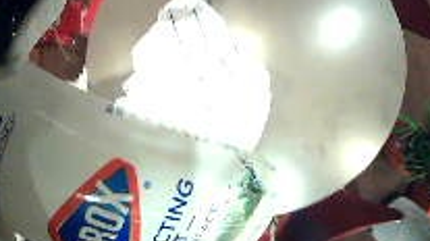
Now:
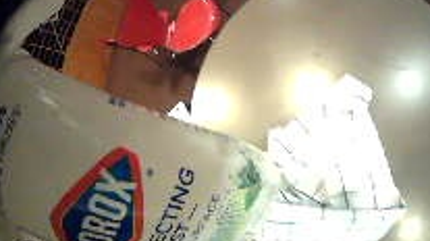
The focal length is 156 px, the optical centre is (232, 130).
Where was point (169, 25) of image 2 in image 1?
[82, 13]
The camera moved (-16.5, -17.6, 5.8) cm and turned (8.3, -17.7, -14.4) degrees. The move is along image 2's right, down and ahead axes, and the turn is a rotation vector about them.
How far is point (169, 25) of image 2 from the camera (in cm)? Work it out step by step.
Match in image 1: (82, 13)
Lens distortion: too large to triangulate
Depth by eye: about 101.9 cm
